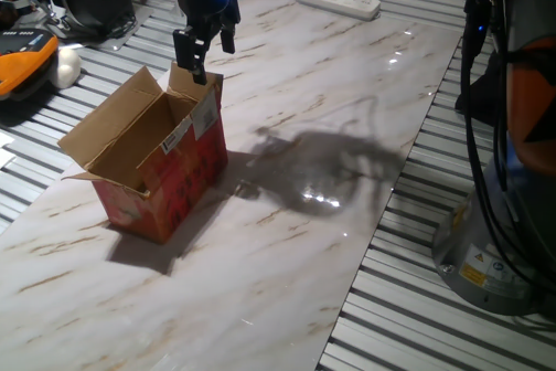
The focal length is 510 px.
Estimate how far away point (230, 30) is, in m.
0.82
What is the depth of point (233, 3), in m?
0.80
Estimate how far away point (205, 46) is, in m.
0.76
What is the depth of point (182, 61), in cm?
75.7
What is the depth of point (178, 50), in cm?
74.2
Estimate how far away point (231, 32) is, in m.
0.83
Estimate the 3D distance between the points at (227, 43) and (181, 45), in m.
0.13
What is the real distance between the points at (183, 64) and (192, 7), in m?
0.09
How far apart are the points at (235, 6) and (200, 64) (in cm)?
12.0
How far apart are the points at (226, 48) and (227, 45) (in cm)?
0.6
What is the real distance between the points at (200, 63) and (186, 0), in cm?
9.5
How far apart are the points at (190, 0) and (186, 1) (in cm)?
0.7
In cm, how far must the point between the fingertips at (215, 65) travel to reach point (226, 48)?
4.3
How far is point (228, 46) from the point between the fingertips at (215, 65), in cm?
4.4
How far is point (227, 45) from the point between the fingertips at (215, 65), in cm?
4.4
